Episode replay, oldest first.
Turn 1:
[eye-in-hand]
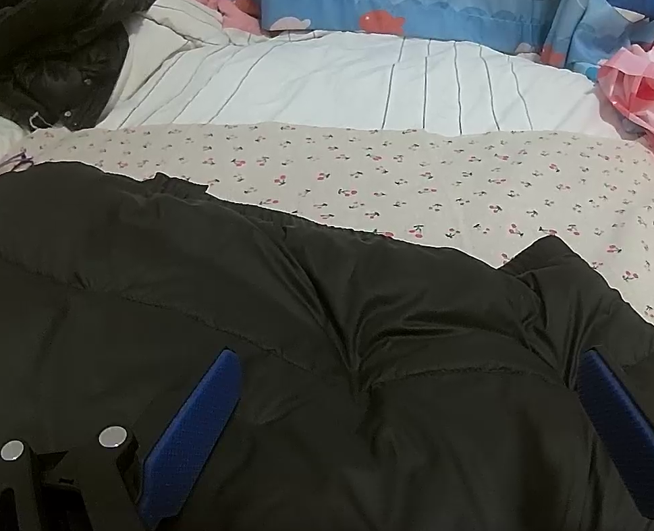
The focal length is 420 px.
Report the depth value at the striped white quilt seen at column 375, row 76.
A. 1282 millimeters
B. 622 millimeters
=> B.
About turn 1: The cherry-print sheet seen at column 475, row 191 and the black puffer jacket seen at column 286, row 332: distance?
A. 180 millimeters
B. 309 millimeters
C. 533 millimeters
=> B.
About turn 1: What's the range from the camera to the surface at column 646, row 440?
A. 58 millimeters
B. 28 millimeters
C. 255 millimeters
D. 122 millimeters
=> A.
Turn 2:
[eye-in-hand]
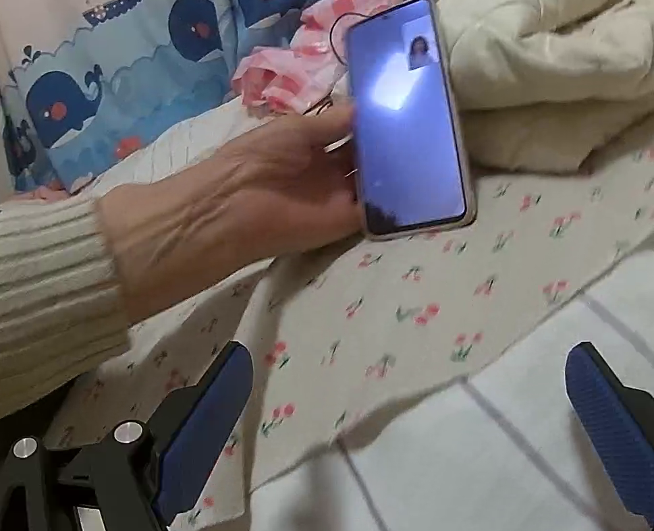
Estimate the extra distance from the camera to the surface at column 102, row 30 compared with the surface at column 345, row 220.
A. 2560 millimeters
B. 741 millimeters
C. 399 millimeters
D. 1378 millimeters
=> B.
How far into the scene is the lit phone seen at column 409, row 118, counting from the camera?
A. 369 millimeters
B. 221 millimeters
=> B.
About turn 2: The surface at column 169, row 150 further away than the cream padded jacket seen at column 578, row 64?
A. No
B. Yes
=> B.
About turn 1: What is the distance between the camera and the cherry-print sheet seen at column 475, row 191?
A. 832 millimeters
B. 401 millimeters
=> B.
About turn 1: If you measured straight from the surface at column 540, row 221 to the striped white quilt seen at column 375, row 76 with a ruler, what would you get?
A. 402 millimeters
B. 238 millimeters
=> A.
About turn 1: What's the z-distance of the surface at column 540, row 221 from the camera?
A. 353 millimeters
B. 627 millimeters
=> A.
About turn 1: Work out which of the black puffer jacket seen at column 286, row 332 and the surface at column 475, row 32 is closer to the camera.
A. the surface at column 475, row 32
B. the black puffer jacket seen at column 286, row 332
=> B.
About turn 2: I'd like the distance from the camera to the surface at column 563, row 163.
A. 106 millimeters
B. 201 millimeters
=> B.
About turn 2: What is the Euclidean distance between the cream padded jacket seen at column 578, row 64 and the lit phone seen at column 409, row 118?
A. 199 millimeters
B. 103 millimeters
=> B.
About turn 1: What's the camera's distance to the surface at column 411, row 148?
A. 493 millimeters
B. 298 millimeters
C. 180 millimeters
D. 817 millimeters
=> A.
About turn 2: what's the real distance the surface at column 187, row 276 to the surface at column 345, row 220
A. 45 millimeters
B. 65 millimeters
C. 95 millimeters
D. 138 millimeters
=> C.
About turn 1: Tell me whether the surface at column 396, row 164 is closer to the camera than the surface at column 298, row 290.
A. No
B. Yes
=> A.
